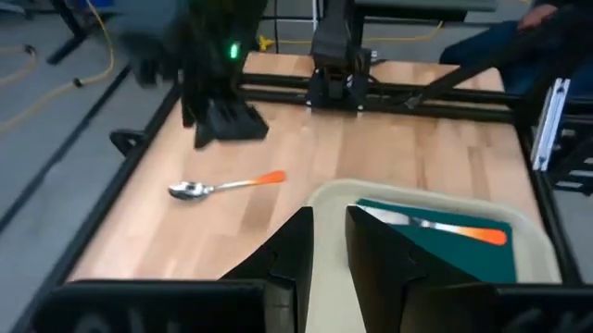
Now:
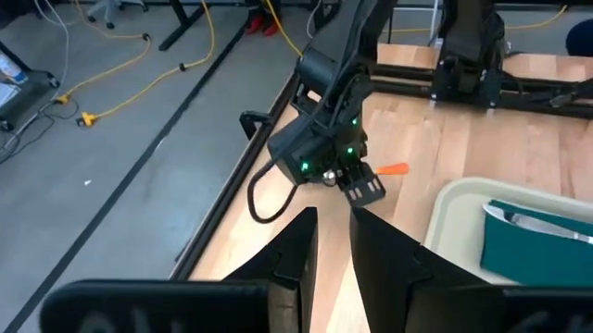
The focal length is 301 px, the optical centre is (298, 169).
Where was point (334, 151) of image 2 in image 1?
moved
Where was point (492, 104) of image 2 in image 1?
[360, 108]
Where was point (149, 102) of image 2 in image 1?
[37, 123]
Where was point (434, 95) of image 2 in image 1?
[308, 102]
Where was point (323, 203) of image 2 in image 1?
[199, 221]
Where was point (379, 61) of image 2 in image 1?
[261, 71]
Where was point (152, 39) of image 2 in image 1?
[37, 51]
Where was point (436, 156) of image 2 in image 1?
[312, 161]
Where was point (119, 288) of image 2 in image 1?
on the gripper
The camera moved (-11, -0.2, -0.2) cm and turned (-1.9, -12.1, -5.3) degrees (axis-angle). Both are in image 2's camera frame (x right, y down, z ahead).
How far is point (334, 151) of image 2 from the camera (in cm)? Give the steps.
Same point in image 1: it moved, so can't triangulate
Depth ≈ 40.6 cm
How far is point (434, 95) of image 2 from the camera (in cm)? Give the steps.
Same point in image 1: (308, 102)
Lens distortion: small
Without the rotation = (308, 102) rotated by (1.9, 12.1, 5.3) degrees = (380, 93)
Parallax in x = 380 - 434 = -54 px
Pixels from centre = 380 - 298 = 82 px
Depth = (focal length · move right - pixels from centre · move ahead) / parallax = (301 · (-11) - 82 · (-0.2)) / (-54) = (-3311 - (-16.4)) / (-54) = -3294.6 / (-54) = 61.0 cm
